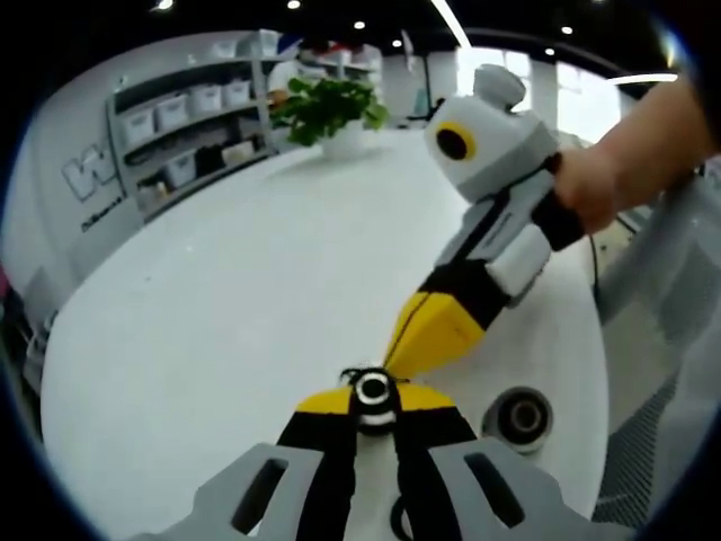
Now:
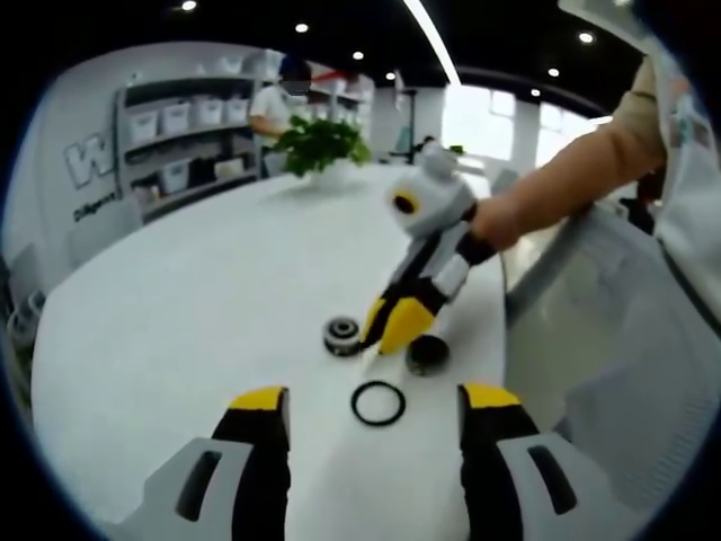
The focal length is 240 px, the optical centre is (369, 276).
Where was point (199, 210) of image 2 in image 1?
[199, 200]
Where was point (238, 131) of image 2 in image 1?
[243, 114]
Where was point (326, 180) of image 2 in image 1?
[338, 149]
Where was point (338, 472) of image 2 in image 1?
out of view
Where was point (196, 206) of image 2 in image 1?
[197, 197]
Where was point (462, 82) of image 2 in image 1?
[472, 45]
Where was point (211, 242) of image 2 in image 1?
[202, 239]
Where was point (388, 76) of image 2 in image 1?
[394, 43]
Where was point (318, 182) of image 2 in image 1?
[329, 151]
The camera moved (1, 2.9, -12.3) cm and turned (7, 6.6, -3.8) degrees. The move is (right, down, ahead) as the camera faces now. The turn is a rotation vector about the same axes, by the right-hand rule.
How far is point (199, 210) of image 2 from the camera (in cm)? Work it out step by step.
Match in image 1: (199, 200)
Lens distortion: too large to triangulate
Estimated depth: about 73.2 cm
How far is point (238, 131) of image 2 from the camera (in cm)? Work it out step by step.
Match in image 1: (243, 114)
Lens distortion: too large to triangulate
Estimated depth: about 201.8 cm
